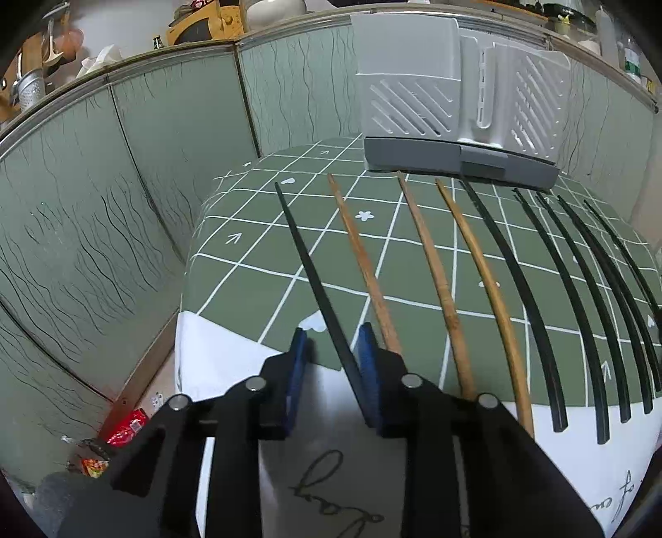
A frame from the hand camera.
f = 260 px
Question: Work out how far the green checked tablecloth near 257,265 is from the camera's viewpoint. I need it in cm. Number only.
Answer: 17.6

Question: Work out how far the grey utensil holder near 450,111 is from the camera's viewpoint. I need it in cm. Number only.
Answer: 19.6

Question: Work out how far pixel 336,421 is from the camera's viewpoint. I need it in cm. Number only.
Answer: 9.7

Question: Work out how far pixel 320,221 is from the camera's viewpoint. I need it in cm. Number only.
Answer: 20.3

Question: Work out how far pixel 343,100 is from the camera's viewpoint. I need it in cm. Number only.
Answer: 59.4

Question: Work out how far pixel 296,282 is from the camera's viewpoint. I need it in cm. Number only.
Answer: 16.0

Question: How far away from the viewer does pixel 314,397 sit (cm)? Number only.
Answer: 10.7

